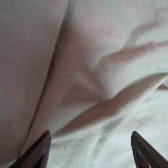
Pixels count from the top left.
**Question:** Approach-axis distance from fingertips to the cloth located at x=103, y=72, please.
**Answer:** That'd be 50 millimeters.

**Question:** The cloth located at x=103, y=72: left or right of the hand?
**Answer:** Right for the cloth located at x=103, y=72.

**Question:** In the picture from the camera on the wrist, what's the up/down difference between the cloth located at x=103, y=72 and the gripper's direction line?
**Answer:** Move 46 millimeters up.

